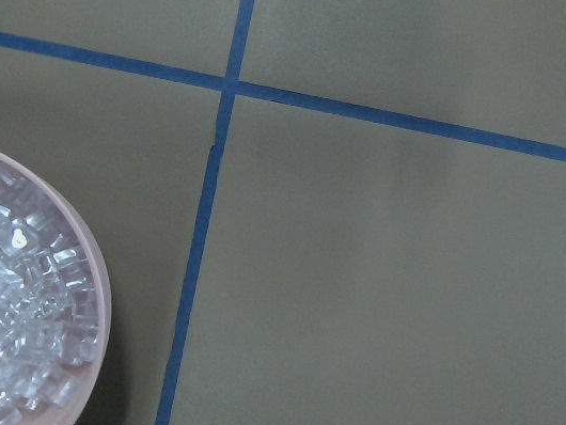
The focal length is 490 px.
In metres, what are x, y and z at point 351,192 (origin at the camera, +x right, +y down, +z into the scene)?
(0.051, -0.015, 0.365)

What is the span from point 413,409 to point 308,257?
138 millimetres

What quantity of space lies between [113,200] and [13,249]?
0.079 m

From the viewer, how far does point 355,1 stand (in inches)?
14.35

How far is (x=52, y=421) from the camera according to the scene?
30.2 cm

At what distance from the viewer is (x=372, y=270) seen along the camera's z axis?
1.202 feet

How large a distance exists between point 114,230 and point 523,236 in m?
0.302

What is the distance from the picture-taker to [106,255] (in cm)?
35.7

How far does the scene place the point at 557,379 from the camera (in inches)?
14.66

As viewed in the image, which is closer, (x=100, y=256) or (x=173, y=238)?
(x=100, y=256)

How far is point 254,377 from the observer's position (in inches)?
14.29

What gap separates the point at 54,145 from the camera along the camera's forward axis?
0.356 metres

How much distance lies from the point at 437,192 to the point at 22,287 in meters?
0.289

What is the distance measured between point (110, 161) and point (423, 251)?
0.784 ft

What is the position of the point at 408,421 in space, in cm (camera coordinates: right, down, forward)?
(9.4, 15.6, 36.8)

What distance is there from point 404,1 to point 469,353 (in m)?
0.265

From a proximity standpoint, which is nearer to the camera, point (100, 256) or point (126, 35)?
point (100, 256)

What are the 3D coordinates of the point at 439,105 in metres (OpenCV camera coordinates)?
(0.115, -0.079, 0.367)

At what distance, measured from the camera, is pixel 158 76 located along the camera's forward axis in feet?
1.177

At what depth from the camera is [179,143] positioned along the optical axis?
360 millimetres

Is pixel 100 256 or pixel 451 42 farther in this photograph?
pixel 451 42
